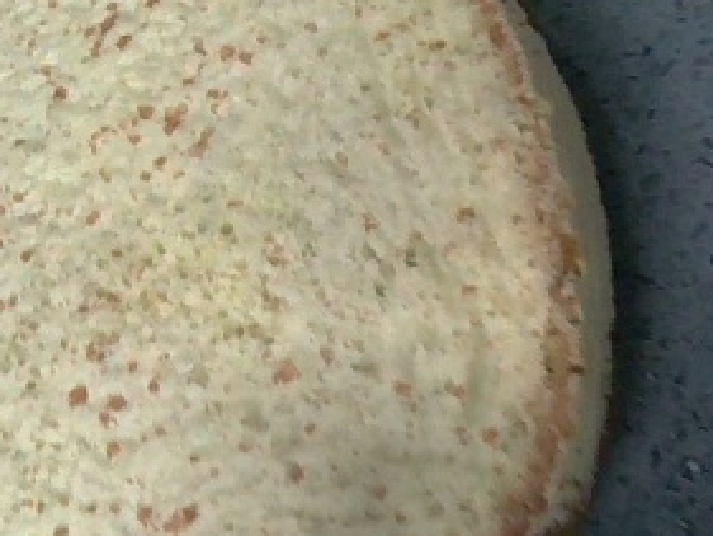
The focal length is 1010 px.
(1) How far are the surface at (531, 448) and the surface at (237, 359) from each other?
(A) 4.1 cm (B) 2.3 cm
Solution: (A)
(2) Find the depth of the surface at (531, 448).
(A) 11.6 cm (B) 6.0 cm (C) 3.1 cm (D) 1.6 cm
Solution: (A)
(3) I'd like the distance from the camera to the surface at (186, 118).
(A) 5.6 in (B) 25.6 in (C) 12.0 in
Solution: (A)
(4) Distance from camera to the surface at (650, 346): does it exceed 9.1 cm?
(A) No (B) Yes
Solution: (B)
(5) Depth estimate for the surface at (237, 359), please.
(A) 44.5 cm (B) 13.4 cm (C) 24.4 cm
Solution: (B)
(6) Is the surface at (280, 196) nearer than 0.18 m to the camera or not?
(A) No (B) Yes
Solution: (B)
